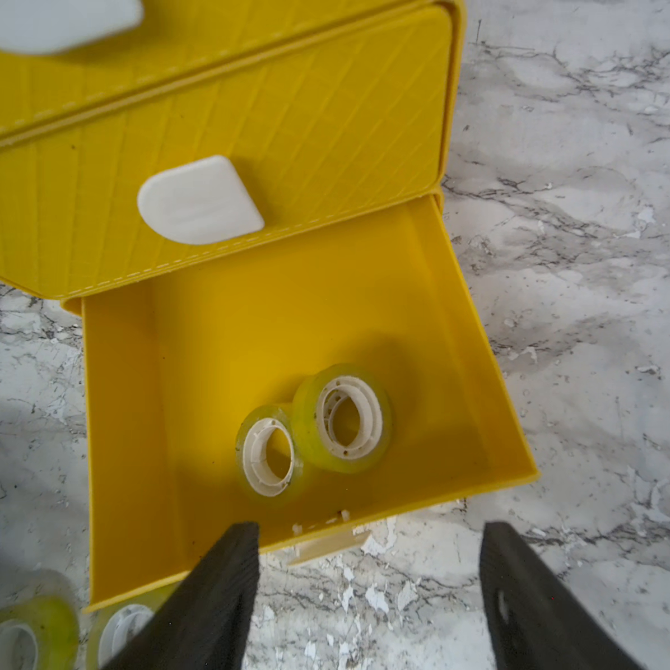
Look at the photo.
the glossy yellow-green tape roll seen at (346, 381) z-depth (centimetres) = 18.2
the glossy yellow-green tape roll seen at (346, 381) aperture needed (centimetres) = 4.8
